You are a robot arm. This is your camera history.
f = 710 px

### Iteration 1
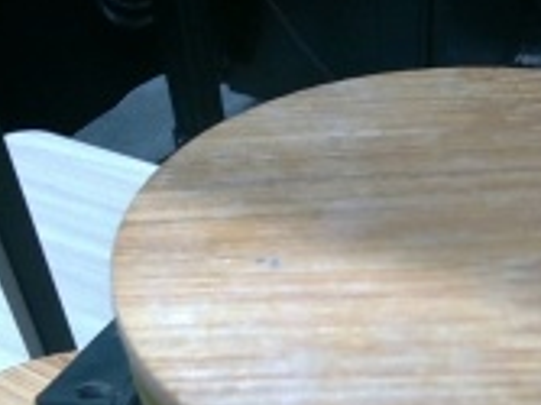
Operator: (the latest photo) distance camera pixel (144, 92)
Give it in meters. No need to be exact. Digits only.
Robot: 1.8
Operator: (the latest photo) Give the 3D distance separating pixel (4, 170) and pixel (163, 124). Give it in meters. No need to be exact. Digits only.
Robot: 1.6

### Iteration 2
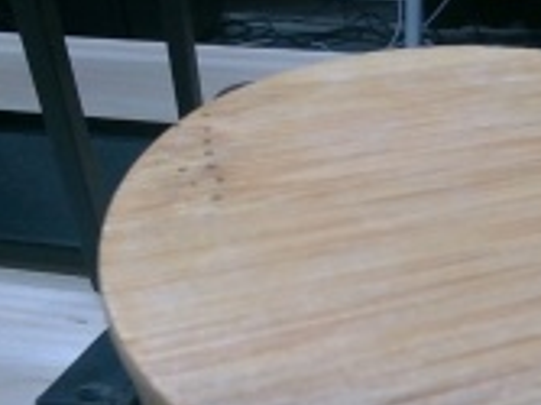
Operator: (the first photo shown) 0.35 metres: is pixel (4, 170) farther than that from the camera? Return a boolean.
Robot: false
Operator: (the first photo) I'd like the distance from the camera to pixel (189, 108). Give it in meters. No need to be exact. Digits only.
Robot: 1.6

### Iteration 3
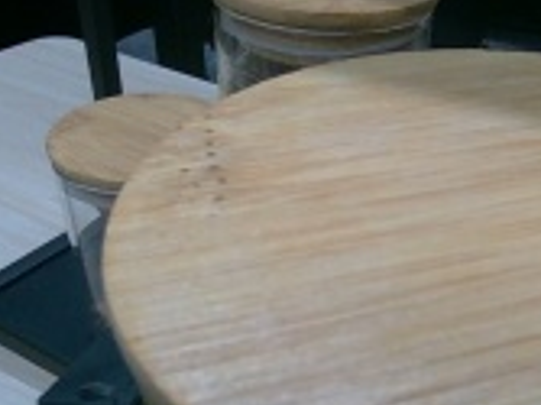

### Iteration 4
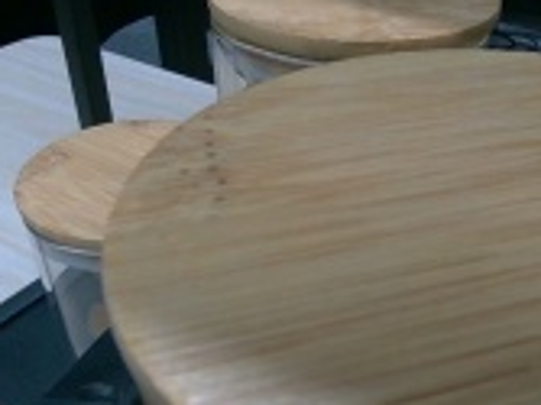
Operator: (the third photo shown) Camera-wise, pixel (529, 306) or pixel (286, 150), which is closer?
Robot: pixel (529, 306)
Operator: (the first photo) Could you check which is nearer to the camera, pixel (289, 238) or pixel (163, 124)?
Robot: pixel (289, 238)
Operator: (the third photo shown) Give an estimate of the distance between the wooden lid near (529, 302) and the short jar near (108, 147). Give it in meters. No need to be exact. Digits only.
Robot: 0.2
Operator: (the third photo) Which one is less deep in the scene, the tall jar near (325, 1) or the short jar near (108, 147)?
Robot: tall jar
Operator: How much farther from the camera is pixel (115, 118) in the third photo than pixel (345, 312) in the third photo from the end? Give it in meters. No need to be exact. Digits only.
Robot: 0.2
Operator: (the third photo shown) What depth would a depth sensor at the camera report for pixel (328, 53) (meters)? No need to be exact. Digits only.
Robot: 0.2
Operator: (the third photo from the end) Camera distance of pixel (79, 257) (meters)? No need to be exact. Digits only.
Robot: 0.3
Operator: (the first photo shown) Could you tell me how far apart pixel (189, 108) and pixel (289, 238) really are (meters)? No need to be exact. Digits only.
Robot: 1.6
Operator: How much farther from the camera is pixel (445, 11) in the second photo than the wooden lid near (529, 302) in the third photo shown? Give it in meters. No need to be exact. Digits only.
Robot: 2.1
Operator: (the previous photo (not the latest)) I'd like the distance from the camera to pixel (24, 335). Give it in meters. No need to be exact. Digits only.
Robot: 0.3
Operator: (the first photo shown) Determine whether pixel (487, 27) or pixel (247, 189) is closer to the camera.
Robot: pixel (247, 189)
